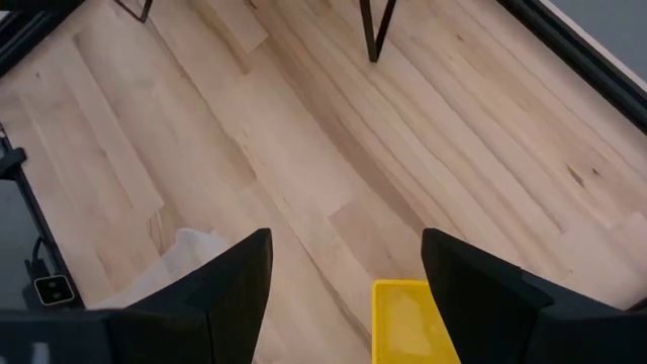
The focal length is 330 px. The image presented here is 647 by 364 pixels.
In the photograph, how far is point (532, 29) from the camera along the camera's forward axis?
0.397 meters

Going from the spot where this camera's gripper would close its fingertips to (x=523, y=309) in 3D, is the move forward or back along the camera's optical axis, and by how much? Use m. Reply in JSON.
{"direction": "back", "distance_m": 0.048}

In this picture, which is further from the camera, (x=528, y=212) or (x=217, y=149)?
(x=217, y=149)

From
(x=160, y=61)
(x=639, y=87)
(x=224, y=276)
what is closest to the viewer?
(x=224, y=276)

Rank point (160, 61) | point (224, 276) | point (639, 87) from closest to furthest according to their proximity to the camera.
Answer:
1. point (224, 276)
2. point (639, 87)
3. point (160, 61)

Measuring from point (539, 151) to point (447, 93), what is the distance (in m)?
0.126

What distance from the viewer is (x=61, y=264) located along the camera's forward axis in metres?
0.508

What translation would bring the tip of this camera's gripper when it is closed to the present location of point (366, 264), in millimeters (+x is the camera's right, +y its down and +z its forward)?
(47, 80, 296)

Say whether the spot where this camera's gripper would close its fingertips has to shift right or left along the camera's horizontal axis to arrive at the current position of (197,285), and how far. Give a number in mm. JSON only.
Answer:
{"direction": "left", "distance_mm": 35}

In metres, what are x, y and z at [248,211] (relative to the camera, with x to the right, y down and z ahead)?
(-0.099, 0.037, 0.451)

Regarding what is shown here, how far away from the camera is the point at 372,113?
43.1 cm

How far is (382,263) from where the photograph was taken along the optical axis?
0.401 meters

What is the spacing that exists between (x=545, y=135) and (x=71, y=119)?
2.325 feet

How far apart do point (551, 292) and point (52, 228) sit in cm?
66.8

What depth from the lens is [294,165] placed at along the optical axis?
445mm

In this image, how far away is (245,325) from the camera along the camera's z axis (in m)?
0.077

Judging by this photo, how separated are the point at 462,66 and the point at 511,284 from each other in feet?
1.347

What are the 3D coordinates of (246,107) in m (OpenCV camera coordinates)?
(-0.108, -0.112, 0.475)

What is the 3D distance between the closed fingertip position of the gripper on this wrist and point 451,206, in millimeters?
318

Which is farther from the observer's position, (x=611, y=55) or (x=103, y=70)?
(x=103, y=70)

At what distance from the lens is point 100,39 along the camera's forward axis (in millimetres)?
559

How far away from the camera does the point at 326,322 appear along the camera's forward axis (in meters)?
0.406

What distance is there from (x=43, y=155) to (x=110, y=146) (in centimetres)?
13.8

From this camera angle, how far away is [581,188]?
1.189 ft

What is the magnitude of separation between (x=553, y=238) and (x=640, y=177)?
111mm

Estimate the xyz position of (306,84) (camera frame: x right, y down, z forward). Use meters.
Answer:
(-0.019, -0.141, 0.458)

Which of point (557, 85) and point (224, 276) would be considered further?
point (557, 85)
